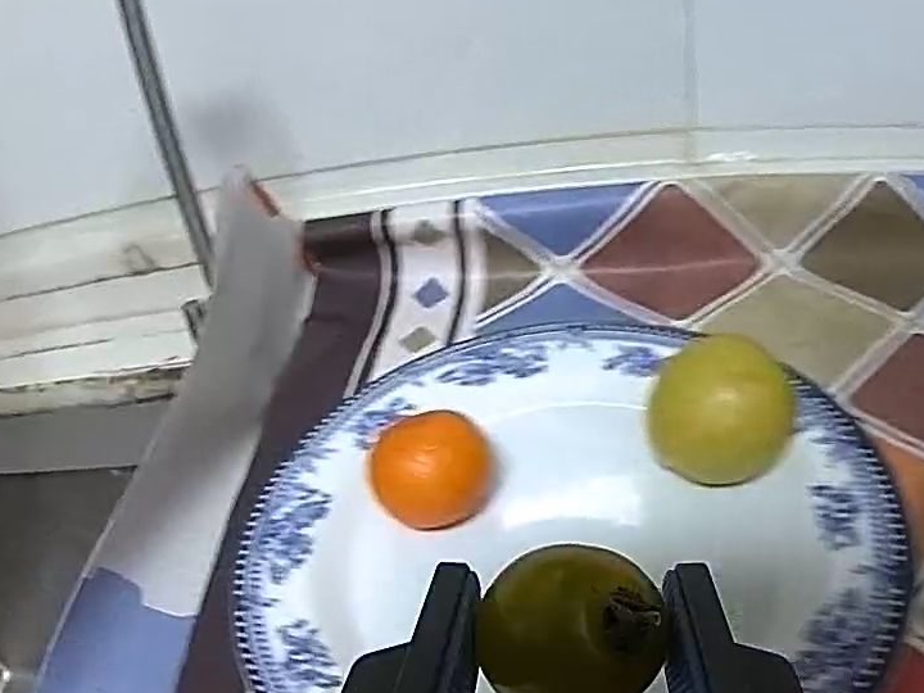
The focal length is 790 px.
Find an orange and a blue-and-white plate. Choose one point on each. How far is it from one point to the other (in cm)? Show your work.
Orange: pixel (433, 461), depth ≈ 25.0 cm
Blue-and-white plate: pixel (810, 558), depth ≈ 23.7 cm
Offset across the image ≈ 12.3 cm
Depth offset = 25.0 - 23.7 = 1.3 cm
Distance = √(offset across the image² + depth offset²) = √(12.3² + 1.3²) = 12.4 cm
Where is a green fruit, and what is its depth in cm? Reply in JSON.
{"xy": [575, 634], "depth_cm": 10.4}
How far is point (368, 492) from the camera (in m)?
0.276
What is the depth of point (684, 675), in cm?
9.6
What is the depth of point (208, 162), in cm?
37.7
